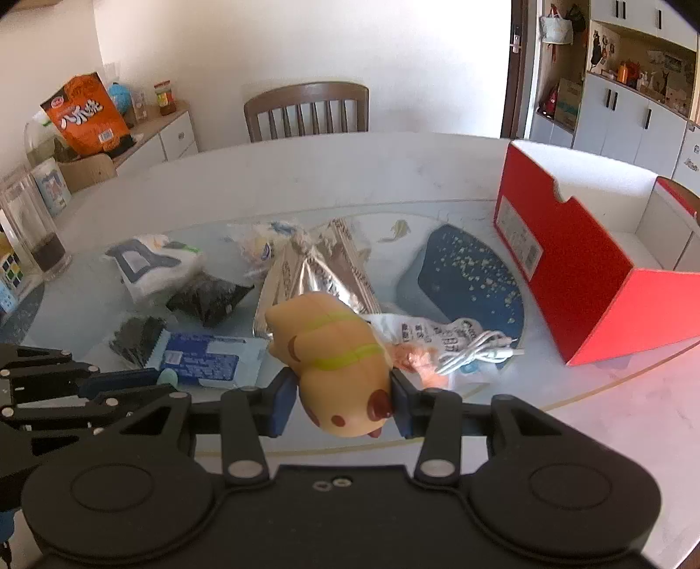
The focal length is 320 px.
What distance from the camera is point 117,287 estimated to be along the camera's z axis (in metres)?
0.324

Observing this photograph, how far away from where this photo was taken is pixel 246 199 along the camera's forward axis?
435 millimetres

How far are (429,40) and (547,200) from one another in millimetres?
1131

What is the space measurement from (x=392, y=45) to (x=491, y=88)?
1.479 feet

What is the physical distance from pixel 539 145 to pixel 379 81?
1.015 meters

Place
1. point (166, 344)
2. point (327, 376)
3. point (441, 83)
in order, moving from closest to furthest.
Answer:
point (327, 376)
point (166, 344)
point (441, 83)

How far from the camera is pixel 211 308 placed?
9.99 inches

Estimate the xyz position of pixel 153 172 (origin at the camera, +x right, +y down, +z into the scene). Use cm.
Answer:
(-40.2, -27.1, 57.5)

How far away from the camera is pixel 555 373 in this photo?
0.718 feet

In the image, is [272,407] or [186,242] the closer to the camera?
[272,407]

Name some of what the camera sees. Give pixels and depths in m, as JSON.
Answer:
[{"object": "wooden chair", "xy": [306, 112], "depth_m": 1.085}, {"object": "open red box", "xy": [569, 272], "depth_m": 0.215}, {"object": "soft yellow pig-like toy", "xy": [337, 368], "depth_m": 0.124}, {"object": "blue-labelled packet", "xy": [206, 359], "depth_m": 0.232}, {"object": "silver foil packet", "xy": [315, 276], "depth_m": 0.240}, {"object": "blue speckled mat", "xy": [473, 280], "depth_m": 0.296}]

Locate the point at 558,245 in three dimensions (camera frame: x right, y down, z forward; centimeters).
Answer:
(18.2, -4.5, 22.8)

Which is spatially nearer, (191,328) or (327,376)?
(327,376)

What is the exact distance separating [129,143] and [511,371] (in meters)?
0.938

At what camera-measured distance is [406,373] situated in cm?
21.0

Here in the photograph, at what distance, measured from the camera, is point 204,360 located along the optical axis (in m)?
0.231

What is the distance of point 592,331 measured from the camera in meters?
0.186

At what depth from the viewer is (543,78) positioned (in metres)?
2.029
